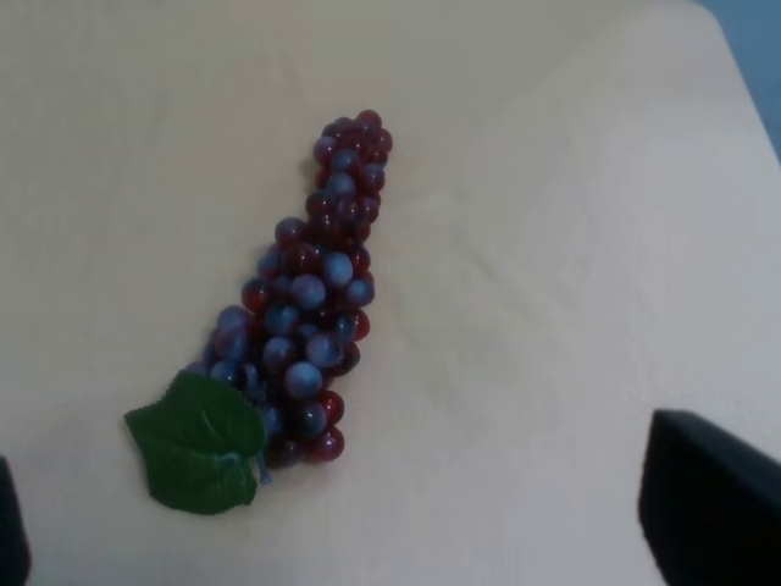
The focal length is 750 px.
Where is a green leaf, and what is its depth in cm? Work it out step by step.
Position in the image: (197, 443)
Edge pixels: (178, 374), (224, 510)
Size in pixels = sqrt((224 - 178)^2 + (510 - 374)^2) = 144 px
Real size ≈ 7.0 cm
Depth = focal length * real size / size in pixels = 750 * 7.0 / 144 = 36.5 cm
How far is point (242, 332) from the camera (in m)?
0.376
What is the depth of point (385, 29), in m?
0.570
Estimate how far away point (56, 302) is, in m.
0.429
